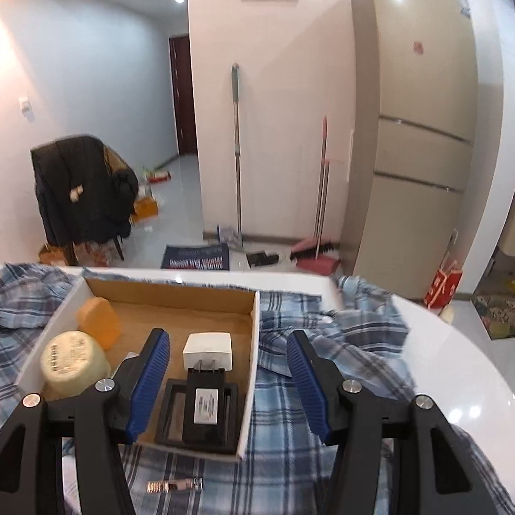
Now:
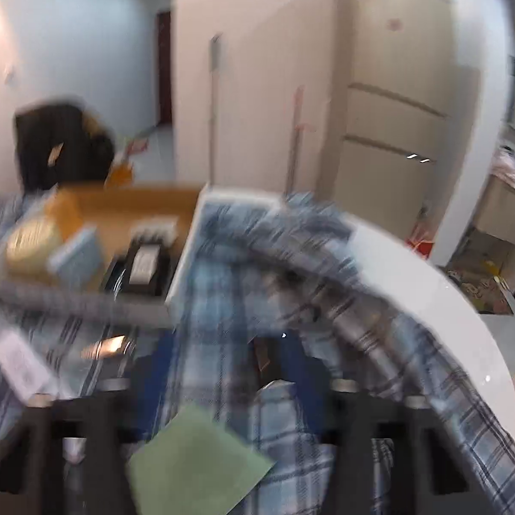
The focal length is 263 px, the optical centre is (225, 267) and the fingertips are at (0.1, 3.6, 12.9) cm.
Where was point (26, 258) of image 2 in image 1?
[67, 386]
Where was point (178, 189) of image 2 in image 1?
[230, 291]
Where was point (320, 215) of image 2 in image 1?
[379, 314]
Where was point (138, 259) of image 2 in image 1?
[199, 395]
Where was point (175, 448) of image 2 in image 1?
out of view
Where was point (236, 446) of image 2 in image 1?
out of view
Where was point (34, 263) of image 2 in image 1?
[77, 389]
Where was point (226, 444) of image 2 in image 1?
out of view
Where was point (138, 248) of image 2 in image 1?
[198, 380]
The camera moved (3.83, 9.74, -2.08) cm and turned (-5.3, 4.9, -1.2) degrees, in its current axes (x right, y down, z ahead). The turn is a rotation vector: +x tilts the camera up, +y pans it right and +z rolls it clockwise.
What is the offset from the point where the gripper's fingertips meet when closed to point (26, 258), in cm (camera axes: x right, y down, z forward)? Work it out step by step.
Match in image 1: (67, 386)
Lens distortion: too large to triangulate
Depth ≈ 21.5 cm
Right of the camera ≈ -20.6 cm
Down from the camera ≈ -0.9 cm
Offset = (right, down, depth) − fingertips = (-20.6, -0.9, 21.5) − (0.1, 3.6, 12.9) = (-20.7, -4.5, 8.6) cm
If I closed now, would that point be between the fingertips? no
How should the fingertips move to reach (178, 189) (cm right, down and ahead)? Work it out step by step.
Match in image 1: (230, 291)
Lens distortion: small
Corrected for the turn = (230, 291) rotated by (5.3, -4.9, 1.2) degrees = (207, 266)
Disparity in y = 266 − 189 = 77 px
Pixels from centre = 266 − 267 = -1 px
Depth = (focal length × move down − pixels from centre × move ahead) / disparity = (263 × 9.74 − (-1) × (-2.08)) / 77 = (2561.62 − 2.08) / 77 = 2559.54 / 77 = 33.2 cm
Right of the camera ≈ -6.1 cm
Down from the camera ≈ -10.2 cm
Offset = (right, down, depth) − fingertips = (-6.1, -10.2, 33.2) − (0.1, 3.6, 12.9) = (-6.2, -13.8, 20.3) cm
If I closed now, would that point be between the fingertips? no
